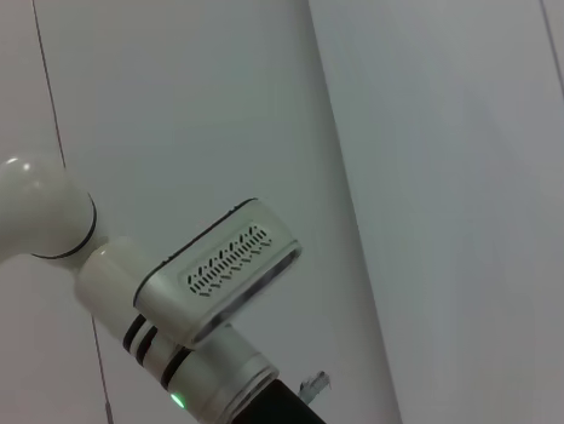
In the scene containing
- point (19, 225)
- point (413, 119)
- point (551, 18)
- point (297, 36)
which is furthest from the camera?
point (297, 36)

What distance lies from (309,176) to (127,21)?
31.3 centimetres

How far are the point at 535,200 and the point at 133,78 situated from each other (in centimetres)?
52.2

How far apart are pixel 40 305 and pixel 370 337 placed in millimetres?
425

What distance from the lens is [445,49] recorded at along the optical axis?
773mm

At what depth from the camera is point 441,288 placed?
829mm

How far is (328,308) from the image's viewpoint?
97.1 centimetres

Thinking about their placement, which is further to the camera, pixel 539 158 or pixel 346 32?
pixel 346 32

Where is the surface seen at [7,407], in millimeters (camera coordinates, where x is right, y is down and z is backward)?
(-316, 225, -840)

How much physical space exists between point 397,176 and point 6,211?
52.3 centimetres

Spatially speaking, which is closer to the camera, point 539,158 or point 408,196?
point 539,158

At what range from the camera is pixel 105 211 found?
90.9cm

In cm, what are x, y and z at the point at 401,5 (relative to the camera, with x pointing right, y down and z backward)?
(13.3, -23.1, -83.2)

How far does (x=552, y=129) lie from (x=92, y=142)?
0.542m

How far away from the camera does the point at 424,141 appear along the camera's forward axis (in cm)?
82.4

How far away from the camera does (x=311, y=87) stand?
1.017 metres

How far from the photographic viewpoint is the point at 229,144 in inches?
38.17

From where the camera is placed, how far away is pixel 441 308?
83.4 cm

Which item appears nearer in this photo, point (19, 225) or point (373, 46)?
point (19, 225)

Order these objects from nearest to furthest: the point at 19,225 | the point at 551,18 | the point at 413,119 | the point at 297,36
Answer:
1. the point at 19,225
2. the point at 551,18
3. the point at 413,119
4. the point at 297,36

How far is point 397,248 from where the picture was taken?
89.6 centimetres

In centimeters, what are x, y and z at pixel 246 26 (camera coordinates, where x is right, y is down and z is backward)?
(-4.9, -25.3, -100.1)

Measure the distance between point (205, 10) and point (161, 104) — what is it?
14.6 cm
